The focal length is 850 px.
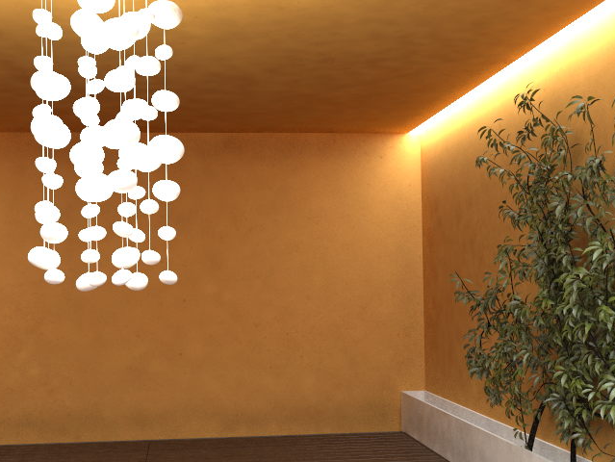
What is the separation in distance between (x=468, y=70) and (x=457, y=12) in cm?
137

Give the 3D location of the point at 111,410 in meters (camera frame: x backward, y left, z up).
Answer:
(-8.12, 1.90, -1.74)

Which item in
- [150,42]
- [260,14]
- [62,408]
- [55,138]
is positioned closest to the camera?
[55,138]

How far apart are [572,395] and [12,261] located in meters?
5.53

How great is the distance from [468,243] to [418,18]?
9.14 ft

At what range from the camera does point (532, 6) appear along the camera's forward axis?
15.8ft

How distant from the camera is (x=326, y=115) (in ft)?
25.3

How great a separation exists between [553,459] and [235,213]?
402 centimetres

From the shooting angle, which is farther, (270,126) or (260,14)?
(270,126)

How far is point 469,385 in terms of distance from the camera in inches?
288

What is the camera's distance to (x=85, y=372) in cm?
812

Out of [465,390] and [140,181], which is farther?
[140,181]

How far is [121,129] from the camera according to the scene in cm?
329

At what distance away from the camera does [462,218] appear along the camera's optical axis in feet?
24.5

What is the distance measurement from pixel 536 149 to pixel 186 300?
13.1 feet

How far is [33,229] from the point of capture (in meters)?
8.13

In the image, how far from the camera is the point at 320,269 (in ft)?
28.0

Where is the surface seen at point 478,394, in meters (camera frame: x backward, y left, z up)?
(-7.07, -1.41, -1.35)

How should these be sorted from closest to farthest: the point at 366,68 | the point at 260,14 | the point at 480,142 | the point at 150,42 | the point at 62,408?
the point at 260,14 < the point at 150,42 < the point at 366,68 < the point at 480,142 < the point at 62,408

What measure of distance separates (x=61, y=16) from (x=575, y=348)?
11.5 ft

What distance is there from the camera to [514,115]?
6.35 meters

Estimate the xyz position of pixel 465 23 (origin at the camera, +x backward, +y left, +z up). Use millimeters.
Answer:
(-5110, -921, 1212)
